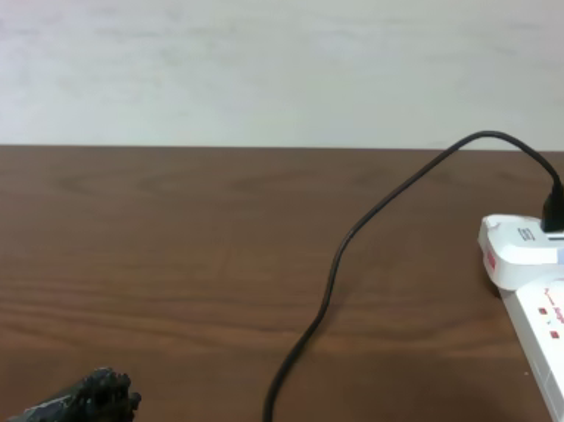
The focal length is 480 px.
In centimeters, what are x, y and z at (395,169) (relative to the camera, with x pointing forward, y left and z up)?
(55.9, -13.6, 4.9)

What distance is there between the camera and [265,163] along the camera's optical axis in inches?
23.40

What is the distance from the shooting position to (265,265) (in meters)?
0.413

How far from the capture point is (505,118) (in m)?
0.571

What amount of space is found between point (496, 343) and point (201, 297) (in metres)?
0.224

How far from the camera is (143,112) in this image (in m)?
0.636

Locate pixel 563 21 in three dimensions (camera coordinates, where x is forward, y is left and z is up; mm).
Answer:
(507, -318, 217)

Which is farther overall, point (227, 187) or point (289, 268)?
point (227, 187)

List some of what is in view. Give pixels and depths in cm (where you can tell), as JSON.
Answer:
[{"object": "black plug", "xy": [555, 215], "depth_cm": 31.8}, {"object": "strip", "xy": [563, 347], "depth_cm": 27.2}, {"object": "cable", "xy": [324, 302]}]

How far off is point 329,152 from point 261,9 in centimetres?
18.3

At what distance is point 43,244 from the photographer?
1.530ft

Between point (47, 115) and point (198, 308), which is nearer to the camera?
point (198, 308)

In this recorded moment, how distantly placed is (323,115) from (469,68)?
0.608ft

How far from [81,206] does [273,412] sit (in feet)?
1.108

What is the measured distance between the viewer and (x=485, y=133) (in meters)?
0.572

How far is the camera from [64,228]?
19.31 inches

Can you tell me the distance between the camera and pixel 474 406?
27.1 cm

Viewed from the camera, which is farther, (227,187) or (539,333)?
(227,187)
